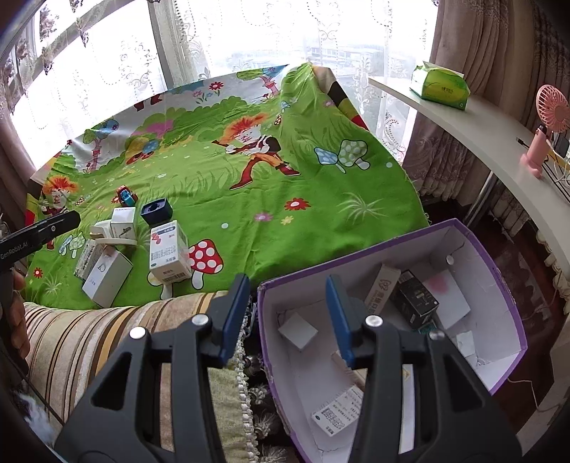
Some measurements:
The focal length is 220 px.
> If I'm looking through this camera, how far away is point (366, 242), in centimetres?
25.8 centimetres.
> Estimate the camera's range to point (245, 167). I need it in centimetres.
38.8 centimetres.
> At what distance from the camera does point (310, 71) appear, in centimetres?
40.0 centimetres.
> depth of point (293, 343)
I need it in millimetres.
247 millimetres.
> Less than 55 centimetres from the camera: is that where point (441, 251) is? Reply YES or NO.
YES.
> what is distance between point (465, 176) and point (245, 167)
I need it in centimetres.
111.3 centimetres.
